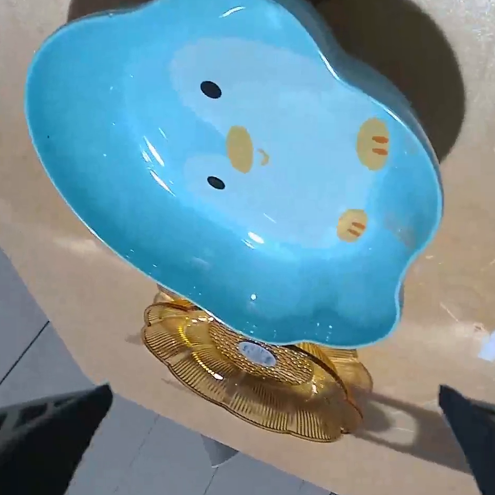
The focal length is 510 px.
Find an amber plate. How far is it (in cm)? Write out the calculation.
Position in the image: (291, 391)
Opposite edges: (142, 338), (357, 404)
Span in pixels = √((357 − 142)² + (404 − 338)²) = 225 px
Real span ≈ 21.5 cm
Distance from the camera = focal length × real span / span in pixels = 510 × 21.5 / 225 = 48.7 cm
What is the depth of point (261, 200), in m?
0.314
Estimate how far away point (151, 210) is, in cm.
34.1
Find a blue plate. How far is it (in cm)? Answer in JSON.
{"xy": [207, 127], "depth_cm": 28.5}
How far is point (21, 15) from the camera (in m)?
0.280
